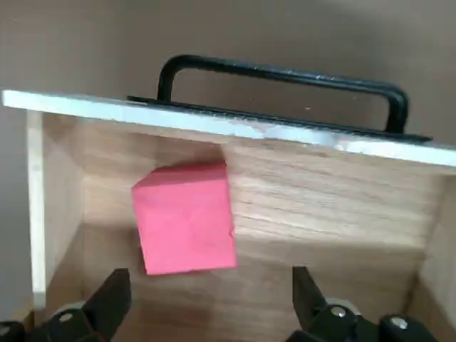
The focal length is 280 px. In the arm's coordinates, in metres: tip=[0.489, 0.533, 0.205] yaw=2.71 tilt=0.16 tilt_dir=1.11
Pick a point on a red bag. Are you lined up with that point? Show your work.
Red bag: pixel (187, 218)
Where the gripper would land: (215, 255)
Gap right in the image: about -0.016 m
Gap up in the image: about 0.025 m
Image right, in the arm's axes = (cos(yaw), sin(yaw)) = (cos(2.71), sin(2.71)) = (-0.908, 0.418)
Image up, in the arm's axes = (-sin(yaw), cos(yaw)) = (-0.418, -0.908)
Move = gap right * image right + gap up * image up = -0.016 * (-0.908, 0.418) + 0.025 * (-0.418, -0.908) = (0.004, -0.029) m
New position = tip + move = (0.489, 0.533) + (0.004, -0.029) = (0.493, 0.504) m
Length of the move = sqrt(0.004^2 + (-0.029)^2) = 0.029 m
Lined up (within 0.02 m)? 0.029 >= 0.02, so no
